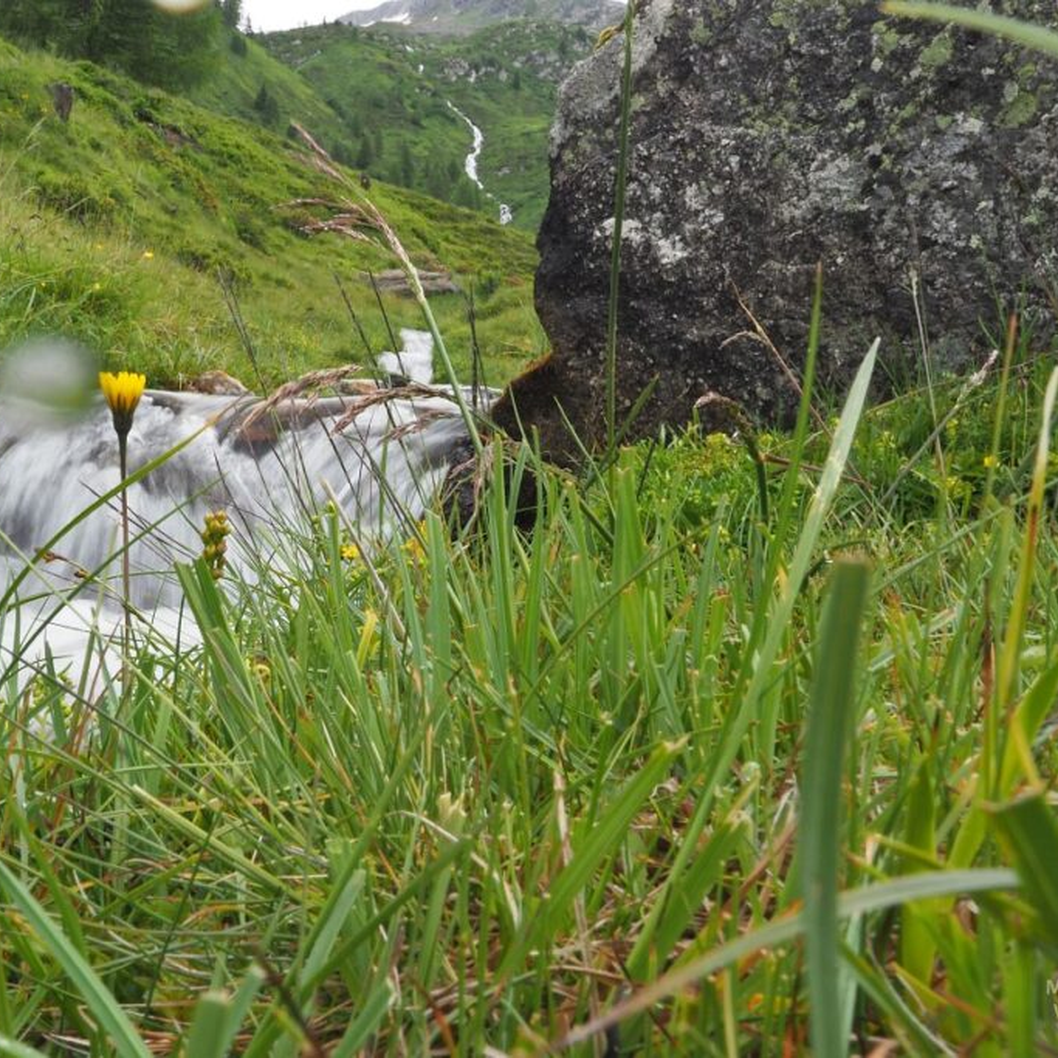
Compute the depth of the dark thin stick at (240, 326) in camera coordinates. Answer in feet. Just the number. 6.8
